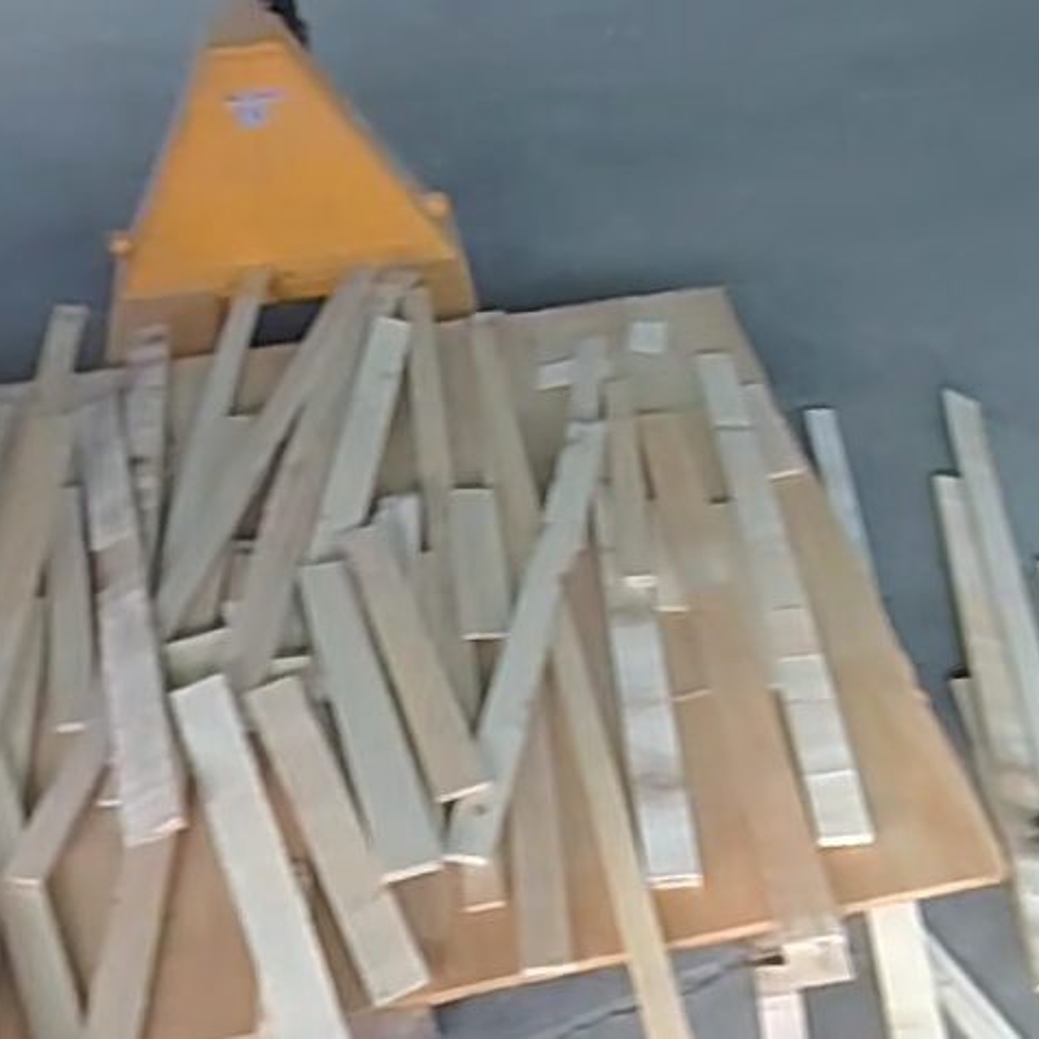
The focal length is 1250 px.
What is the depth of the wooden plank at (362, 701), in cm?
124.3
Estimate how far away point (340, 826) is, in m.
1.142
